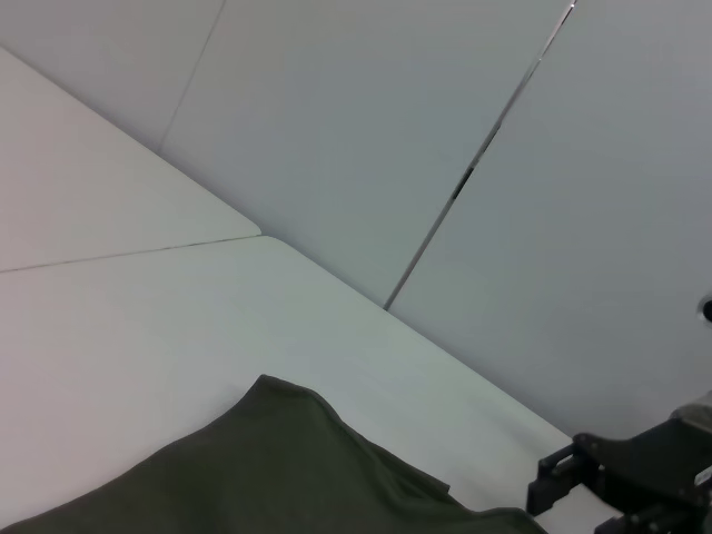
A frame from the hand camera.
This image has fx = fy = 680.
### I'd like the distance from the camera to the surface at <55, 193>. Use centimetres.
64.8

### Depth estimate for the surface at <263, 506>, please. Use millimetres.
367

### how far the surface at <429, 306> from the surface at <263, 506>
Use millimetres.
484

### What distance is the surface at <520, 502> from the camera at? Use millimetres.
574

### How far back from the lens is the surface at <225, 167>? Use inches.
35.0

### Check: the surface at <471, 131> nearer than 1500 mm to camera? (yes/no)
Yes

